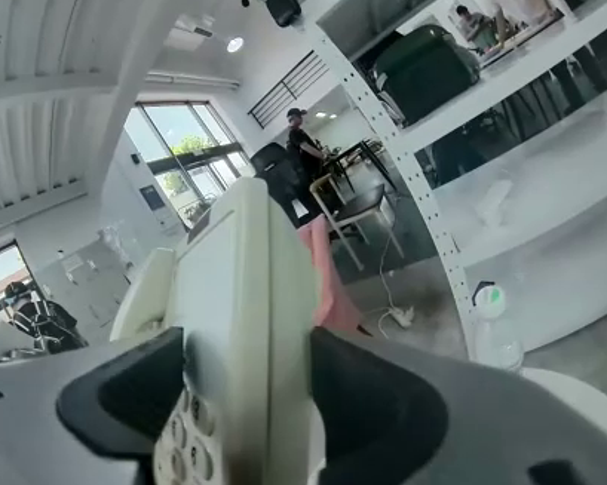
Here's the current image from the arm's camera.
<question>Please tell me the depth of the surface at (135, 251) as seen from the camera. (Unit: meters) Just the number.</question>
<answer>2.398</answer>
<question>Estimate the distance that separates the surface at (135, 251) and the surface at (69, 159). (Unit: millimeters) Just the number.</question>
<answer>1510</answer>
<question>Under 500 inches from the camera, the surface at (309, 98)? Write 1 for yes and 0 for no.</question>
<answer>1</answer>
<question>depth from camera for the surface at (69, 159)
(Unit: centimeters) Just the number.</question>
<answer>160.8</answer>
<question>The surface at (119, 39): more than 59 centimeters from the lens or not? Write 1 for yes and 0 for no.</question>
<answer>1</answer>
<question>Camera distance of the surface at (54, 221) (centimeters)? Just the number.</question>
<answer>175.5</answer>
